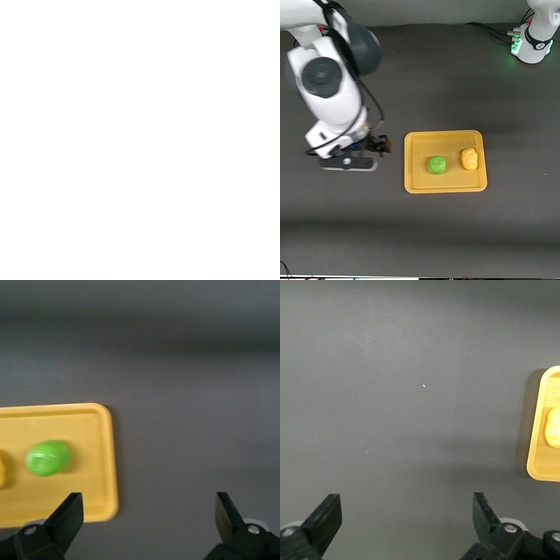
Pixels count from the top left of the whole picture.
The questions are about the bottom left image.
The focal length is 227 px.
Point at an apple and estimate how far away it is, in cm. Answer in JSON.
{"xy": [48, 458], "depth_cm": 45.1}
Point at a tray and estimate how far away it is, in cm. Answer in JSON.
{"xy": [41, 423], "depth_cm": 50.1}
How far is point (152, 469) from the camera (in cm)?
52.5
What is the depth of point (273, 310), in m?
0.506
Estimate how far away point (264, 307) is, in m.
0.504
